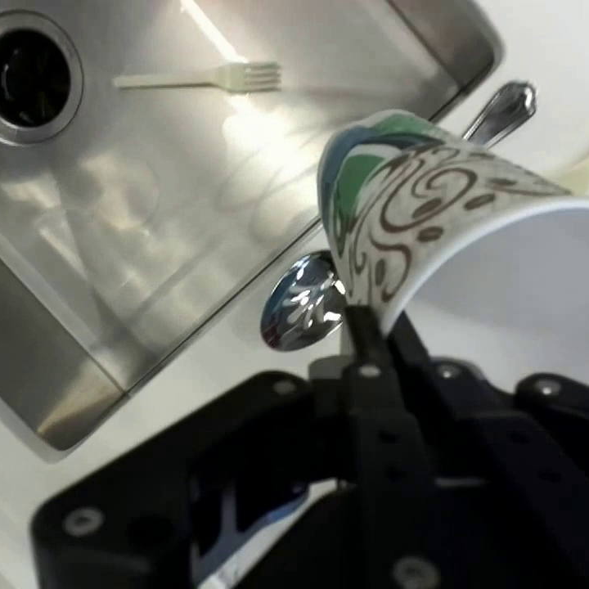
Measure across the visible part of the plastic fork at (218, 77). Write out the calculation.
True span ≈ 15.4 cm
Opposite edges: (113, 80), (280, 76)
Span in the image = √((280 − 113)² + (80 − 76)²) = 167 px
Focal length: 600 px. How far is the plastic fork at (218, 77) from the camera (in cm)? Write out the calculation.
Depth = focal length × true span ÷ span in the image = 600 × 15.4 ÷ 167 = 55.3 cm
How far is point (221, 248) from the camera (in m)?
0.57
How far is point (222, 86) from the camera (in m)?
0.54
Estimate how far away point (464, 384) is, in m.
0.12
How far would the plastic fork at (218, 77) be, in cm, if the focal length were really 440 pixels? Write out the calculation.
Depth = focal length × true span ÷ span in the image = 440 × 15.4 ÷ 167 = 40.6 cm
